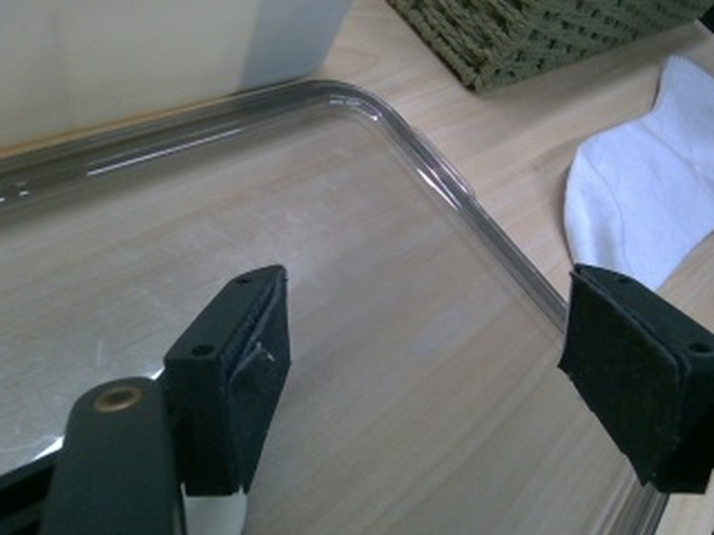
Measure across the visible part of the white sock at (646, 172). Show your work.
Actual span ≈ 8.0 cm
Edge pixels: (607, 132), (705, 233)
Apparent span = √((705 - 607)² + (233 - 132)²) = 141 px
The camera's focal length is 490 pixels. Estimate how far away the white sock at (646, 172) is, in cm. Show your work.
Distance = focal length × actual span / apparent span = 490 × 8.0 / 141 = 27.8 cm
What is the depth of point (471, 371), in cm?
16.5
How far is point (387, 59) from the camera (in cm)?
23.6
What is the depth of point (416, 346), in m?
0.161
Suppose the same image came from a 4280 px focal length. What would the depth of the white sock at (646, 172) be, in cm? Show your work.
Distance = focal length × actual span / apparent span = 4280 × 8.0 / 141 = 242.8 cm
